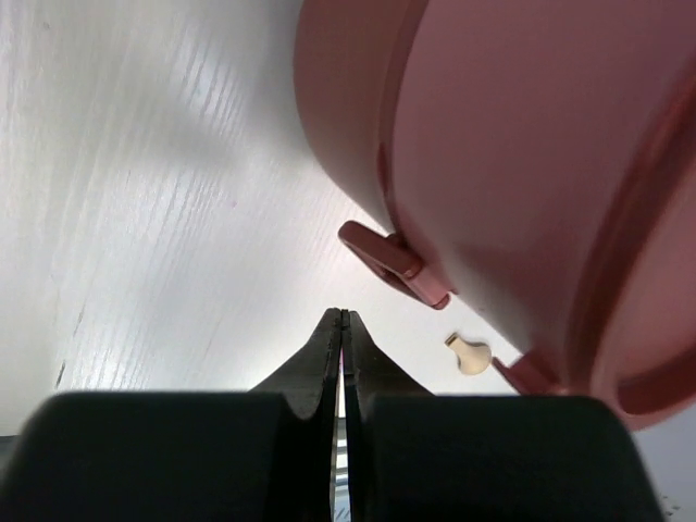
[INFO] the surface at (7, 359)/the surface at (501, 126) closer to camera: the surface at (501, 126)
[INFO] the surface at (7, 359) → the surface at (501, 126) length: 231 mm
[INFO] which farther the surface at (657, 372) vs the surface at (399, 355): the surface at (399, 355)
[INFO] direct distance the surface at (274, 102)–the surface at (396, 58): 97 mm
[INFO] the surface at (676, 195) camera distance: 61 mm
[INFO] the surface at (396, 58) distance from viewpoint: 107 mm
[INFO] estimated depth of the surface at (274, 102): 190 mm
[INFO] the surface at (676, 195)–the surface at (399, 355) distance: 285 mm
